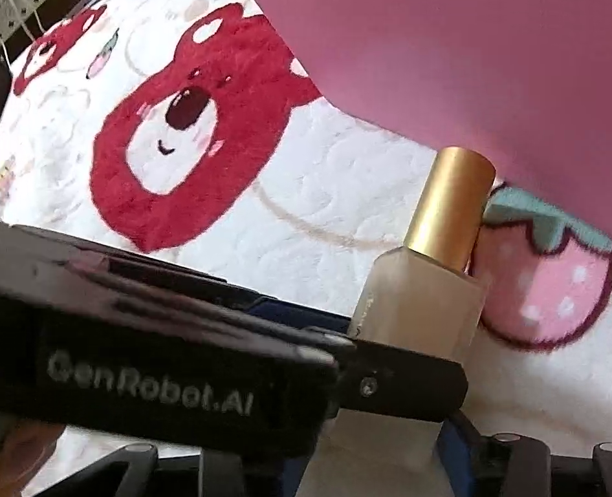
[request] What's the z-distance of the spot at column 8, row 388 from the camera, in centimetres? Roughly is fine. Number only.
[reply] 6
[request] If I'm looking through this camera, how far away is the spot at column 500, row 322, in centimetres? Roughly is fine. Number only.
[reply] 16
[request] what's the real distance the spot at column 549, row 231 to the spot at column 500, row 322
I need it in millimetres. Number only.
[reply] 42
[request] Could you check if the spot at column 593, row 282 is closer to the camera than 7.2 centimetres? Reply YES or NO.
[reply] NO
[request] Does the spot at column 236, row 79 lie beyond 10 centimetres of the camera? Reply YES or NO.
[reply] YES
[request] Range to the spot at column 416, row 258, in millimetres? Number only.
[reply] 129
